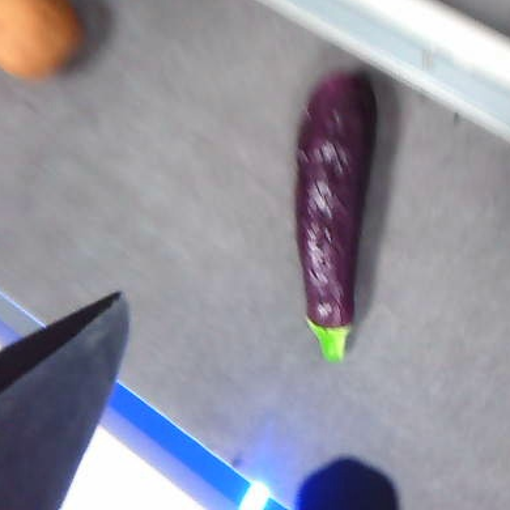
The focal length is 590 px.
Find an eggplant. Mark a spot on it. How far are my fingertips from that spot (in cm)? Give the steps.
Where the fingertips would meet: pixel (338, 307), depth ≈ 13.4 cm
Eggplant: pixel (335, 211), depth ≈ 32.0 cm
Ahead = object depth - fingertip depth = 32.0 - 13.4 = 18.6 cm
Right of the fingertips ≈ -0.2 cm
Down from the fingertips ≈ -1.7 cm
Total distance = √(ahead² + right² + down²) = √(18.6² + (-0.2)² + (-1.7)²) = 18.7 cm
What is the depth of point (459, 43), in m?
0.309
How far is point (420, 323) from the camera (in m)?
0.350
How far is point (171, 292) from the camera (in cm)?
37.8
